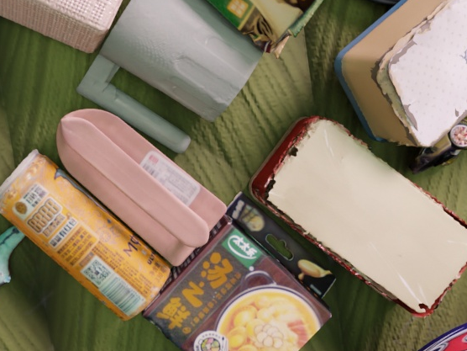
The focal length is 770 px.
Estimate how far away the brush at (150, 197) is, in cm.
60.1
